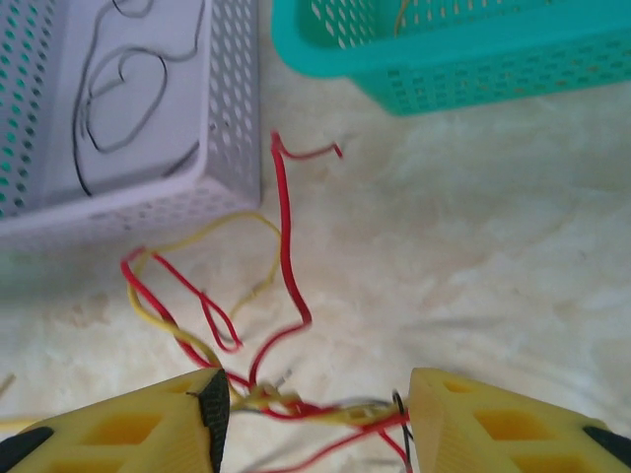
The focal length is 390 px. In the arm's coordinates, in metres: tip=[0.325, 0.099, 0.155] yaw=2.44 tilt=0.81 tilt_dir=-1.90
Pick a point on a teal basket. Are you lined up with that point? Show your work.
Teal basket: at (458, 53)
Where the gripper would land if it went straight down: (407, 369)
Error right in the image ≈ 0.044 m
Error up in the image ≈ 0.117 m
Image right, in the arm's axes = (cos(yaw), sin(yaw)) = (cos(2.44), sin(2.44)) = (-0.764, 0.645)
Image up, in the arm's axes = (-sin(yaw), cos(yaw)) = (-0.645, -0.764)
Move = error right × image right + error up × image up = 0.044 × (-0.764, 0.645) + 0.117 × (-0.645, -0.764) = (-0.109, -0.061) m
Goal = tip + move = (0.325, 0.099) + (-0.109, -0.061) = (0.216, 0.038) m
Length of the move = √((-0.109)² + (-0.061)²) = 0.125 m
Lined up (within 0.02 m)? 0.125 ≥ 0.02, so no
